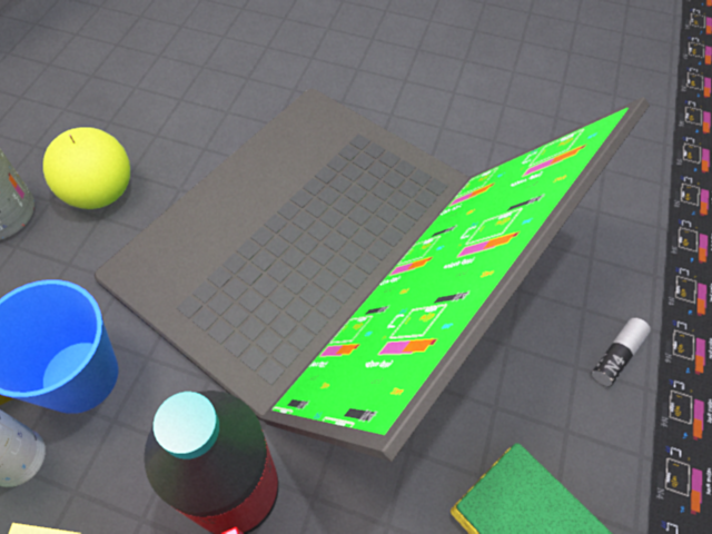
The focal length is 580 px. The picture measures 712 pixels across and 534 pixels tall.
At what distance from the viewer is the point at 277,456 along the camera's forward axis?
44.8 cm

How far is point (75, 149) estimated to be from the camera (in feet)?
1.66

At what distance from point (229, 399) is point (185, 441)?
0.06m

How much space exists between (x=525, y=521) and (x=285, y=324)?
23.5cm

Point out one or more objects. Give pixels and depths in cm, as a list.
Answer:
- battery (621, 352): 48.9 cm
- laptop (349, 265): 52.5 cm

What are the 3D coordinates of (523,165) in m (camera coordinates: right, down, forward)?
(0.139, -0.085, 0.489)

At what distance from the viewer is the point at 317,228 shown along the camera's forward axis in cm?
54.4

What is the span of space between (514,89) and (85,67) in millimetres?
500

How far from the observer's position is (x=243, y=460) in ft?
1.02

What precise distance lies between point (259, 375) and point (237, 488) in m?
0.16

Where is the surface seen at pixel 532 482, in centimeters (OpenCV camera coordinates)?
(12.6, 15.5, 42.3)

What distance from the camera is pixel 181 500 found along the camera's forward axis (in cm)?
30.5

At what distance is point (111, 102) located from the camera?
634 millimetres

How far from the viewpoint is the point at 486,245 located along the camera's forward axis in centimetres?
40.2

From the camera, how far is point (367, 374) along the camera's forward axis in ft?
1.21
